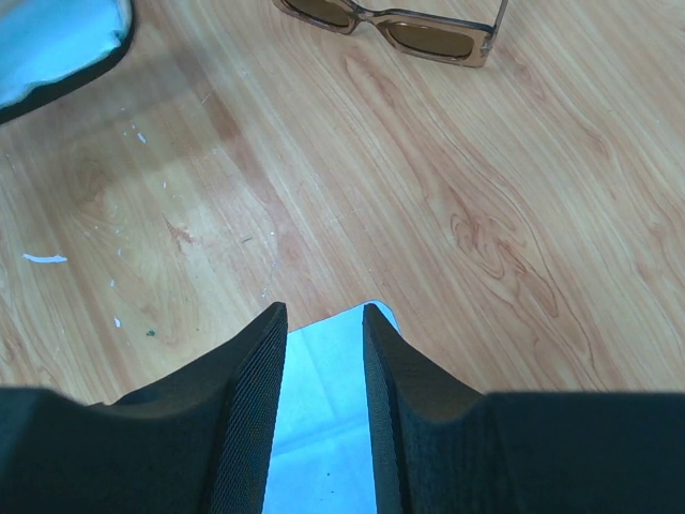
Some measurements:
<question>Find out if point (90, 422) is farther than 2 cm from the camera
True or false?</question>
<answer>true</answer>
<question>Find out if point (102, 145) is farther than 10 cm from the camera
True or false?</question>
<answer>true</answer>
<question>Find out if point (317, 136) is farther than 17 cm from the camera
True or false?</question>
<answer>true</answer>
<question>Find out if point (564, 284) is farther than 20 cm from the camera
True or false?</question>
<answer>true</answer>
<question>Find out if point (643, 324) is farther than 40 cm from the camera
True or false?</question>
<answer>false</answer>
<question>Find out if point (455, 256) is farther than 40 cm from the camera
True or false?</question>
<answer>false</answer>
